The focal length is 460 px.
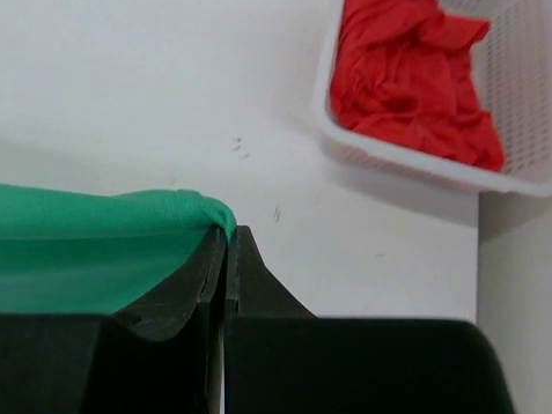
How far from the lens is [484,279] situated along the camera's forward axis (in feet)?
1.779

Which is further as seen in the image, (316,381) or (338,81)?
(338,81)

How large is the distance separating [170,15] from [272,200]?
27.5 centimetres

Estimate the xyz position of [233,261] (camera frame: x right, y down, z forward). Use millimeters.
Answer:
(-10, 13, 109)

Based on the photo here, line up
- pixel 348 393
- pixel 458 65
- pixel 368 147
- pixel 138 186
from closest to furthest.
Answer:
1. pixel 348 393
2. pixel 368 147
3. pixel 138 186
4. pixel 458 65

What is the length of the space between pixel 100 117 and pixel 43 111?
62 mm

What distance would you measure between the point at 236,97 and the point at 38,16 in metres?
0.262

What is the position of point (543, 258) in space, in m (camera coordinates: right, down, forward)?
(0.272, 0.052, 0.480)

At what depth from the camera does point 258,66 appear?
55.5 centimetres

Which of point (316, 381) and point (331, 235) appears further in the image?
point (331, 235)

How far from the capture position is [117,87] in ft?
1.673

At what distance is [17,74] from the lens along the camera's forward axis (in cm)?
49.1

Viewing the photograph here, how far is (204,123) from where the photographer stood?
51.6 cm

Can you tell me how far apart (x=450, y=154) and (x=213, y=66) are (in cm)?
29.0

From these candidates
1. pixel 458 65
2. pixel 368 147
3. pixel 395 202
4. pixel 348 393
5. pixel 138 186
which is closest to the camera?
pixel 348 393

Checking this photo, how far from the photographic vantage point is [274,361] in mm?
33

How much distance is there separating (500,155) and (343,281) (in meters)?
0.224

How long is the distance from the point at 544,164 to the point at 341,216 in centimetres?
21.2

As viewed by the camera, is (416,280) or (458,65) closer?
(416,280)

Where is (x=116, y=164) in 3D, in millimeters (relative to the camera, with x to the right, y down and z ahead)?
(-173, -46, 481)

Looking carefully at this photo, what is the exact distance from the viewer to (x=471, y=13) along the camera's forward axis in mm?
636

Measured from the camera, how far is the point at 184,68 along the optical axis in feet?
1.752

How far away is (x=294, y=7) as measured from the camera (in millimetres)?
597
